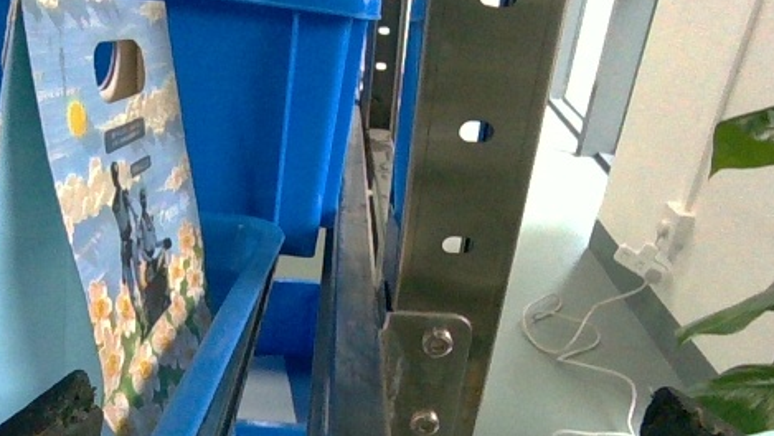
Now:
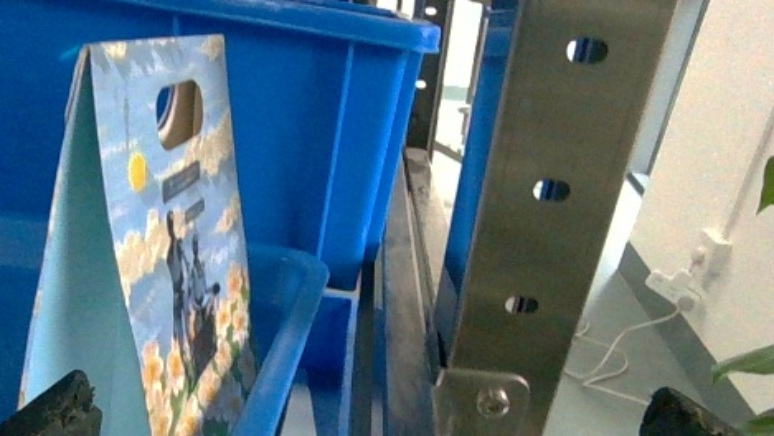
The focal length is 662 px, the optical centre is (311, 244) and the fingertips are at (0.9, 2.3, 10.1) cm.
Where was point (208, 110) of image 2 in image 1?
[150, 71]
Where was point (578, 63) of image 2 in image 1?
[490, 8]
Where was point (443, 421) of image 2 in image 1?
[391, 363]
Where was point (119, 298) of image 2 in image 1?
[63, 235]
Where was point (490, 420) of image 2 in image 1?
[437, 360]
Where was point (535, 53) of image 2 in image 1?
[450, 0]
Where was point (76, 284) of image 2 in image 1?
[23, 229]
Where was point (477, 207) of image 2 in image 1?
[409, 152]
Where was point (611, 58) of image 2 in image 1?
[520, 2]
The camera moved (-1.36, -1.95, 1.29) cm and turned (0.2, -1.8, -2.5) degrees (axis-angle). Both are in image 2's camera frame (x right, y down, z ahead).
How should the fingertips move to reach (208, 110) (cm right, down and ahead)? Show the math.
In image 1: (150, 71)
Lens distortion: small
With the camera's turn undone = (150, 71) rotated by (-0.2, 1.8, 2.5) degrees = (180, 68)
Shift in y = 68 - 110 = -42 px
Pixels from centre = 68 - 244 = -176 px
Depth = (focal length * move down - pixels from centre * move ahead) / shift = (662 * (-1.95) - (-176) * 1.29) / (-42) = (-1290.9 - (-227.04)) / (-42) = -1063.86 / (-42) = 25.3 cm
Right of the camera = (x - centre x) * depth / focal length = (208 - 311) * 25.3 / 662 = -3.9 cm
Down from the camera = (y - centre y) * depth / focal length = (110 - 244) * 25.3 / 662 = -5.1 cm
Offset = (right, down, depth) - fingertips = (-3.9, -5.1, 25.3) - (0.9, 2.3, 10.1) = (-4.8, -7.4, 15.2) cm
Would the fingertips close on that exact spot? no
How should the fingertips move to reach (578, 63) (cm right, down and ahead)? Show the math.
In image 1: (490, 8)
Lens distortion: small
With the camera's turn undone = (490, 8) rotated by (-0.2, 1.8, 2.5) degrees = (522, 17)
Shift in x = 522 - 578 = -56 px
Pixels from centre = 522 - 311 = 211 px
Depth = (focal length * move right - pixels from centre * move ahead) / shift = (662 * (-1.36) - 211 * 1.29) / (-56) = (-900.32 - 272.19) / (-56) = -1172.51 / (-56) = 20.9 cm
Right of the camera = (x - centre x) * depth / focal length = (578 - 311) * 20.9 / 662 = 8.4 cm
Down from the camera = (y - centre y) * depth / focal length = (63 - 244) * 20.9 / 662 = -5.7 cm
Offset = (right, down, depth) - fingertips = (8.4, -5.7, 20.9) - (0.9, 2.3, 10.1) = (7.5, -8.0, 10.8) cm
Would the fingertips close on that exact spot? no
